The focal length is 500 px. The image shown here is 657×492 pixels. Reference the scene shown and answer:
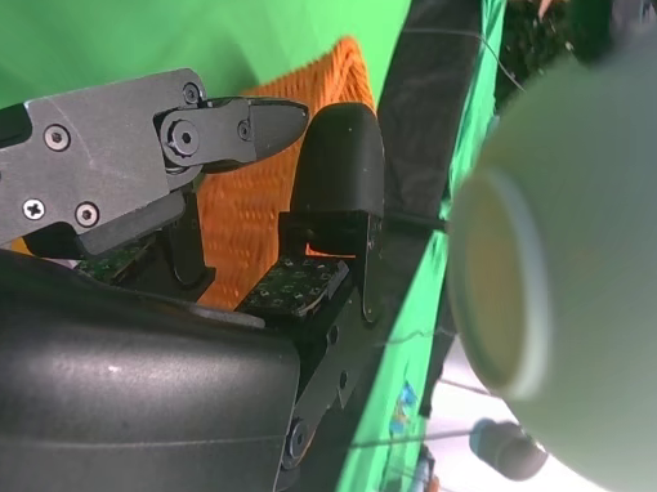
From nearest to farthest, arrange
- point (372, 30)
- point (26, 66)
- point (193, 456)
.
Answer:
point (193, 456), point (26, 66), point (372, 30)

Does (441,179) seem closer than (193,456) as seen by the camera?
No

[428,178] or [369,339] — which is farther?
[428,178]

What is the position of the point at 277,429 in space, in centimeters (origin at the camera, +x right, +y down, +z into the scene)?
(-0.8, 2.9, 8.0)

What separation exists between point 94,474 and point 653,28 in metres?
0.18

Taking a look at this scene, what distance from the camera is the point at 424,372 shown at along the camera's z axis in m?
1.07

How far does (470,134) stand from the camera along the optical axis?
1.05 meters

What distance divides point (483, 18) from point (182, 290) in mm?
1100

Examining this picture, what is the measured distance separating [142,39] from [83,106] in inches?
8.78

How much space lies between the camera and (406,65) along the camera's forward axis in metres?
1.05

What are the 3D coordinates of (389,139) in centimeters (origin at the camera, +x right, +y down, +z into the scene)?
(12.0, -21.0, 99.0)

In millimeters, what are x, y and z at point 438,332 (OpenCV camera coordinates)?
(242, 191, 1121)

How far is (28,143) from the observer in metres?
0.07

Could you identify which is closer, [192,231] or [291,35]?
[192,231]

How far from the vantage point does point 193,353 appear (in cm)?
6.6

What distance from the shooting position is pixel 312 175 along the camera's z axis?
0.432ft

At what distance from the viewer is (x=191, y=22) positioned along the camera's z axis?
30.9cm

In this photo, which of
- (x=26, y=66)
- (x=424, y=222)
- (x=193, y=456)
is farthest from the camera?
(x=424, y=222)

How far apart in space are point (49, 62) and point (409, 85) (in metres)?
0.90

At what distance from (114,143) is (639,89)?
14.2 cm

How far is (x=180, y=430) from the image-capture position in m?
0.06

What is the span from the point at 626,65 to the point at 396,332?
737 mm

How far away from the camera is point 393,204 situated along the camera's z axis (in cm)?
93.5
